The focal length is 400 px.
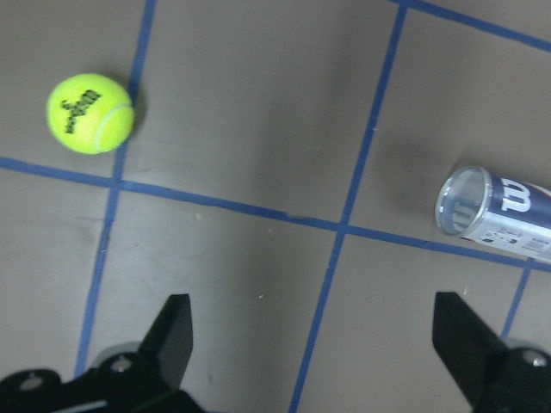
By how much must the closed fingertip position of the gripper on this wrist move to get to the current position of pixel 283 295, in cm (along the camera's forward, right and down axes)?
(28.2, -1.0, 6.0)

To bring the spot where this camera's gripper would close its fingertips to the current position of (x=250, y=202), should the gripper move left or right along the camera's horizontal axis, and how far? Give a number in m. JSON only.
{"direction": "left", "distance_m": 0.045}

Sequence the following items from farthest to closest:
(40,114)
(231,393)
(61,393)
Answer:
1. (231,393)
2. (40,114)
3. (61,393)

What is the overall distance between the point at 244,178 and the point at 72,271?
0.195 metres

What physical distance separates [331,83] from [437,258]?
0.756ft

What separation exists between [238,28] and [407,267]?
31.0 centimetres

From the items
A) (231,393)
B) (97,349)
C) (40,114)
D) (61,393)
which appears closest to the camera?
(61,393)

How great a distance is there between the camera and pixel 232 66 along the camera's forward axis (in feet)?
1.278

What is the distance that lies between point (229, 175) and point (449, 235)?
0.246 meters

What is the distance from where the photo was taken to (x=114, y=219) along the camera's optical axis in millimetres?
400

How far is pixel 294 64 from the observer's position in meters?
0.397

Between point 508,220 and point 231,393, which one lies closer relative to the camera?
point 508,220

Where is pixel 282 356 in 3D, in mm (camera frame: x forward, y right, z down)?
(454, 0, 171)

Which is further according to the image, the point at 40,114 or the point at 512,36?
the point at 512,36

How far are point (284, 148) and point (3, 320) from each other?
1.086 ft

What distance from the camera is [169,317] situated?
0.125m

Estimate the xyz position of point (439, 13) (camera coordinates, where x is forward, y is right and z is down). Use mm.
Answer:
(408, 159, -195)

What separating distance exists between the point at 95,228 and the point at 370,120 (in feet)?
0.981

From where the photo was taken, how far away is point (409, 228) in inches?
17.63

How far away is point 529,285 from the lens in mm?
485

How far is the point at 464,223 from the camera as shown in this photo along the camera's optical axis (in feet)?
1.374

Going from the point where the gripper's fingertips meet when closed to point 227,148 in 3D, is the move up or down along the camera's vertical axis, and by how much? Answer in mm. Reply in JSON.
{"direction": "up", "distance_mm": 95}

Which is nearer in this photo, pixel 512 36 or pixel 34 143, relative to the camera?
pixel 34 143

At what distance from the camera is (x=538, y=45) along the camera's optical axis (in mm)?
430

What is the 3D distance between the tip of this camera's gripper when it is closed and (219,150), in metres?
0.271

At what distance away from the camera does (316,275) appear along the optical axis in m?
0.442

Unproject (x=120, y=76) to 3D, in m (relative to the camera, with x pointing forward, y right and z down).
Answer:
(0.377, -0.151, -0.121)
